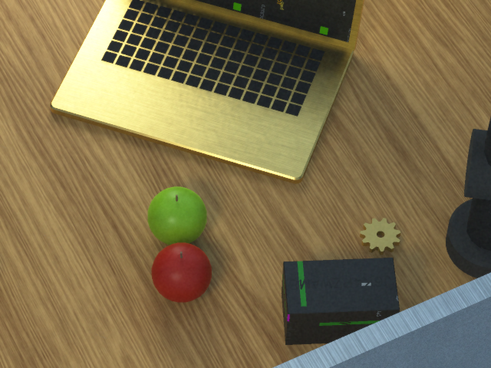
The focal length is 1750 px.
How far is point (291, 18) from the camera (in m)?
2.24
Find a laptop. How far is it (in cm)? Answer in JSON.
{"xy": [215, 77], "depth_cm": 220.9}
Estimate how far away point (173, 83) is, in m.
2.20
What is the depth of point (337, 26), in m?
2.23
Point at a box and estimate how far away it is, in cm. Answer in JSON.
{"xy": [336, 297], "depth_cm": 195.4}
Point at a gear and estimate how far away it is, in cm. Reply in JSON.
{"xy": [377, 241], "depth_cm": 207.3}
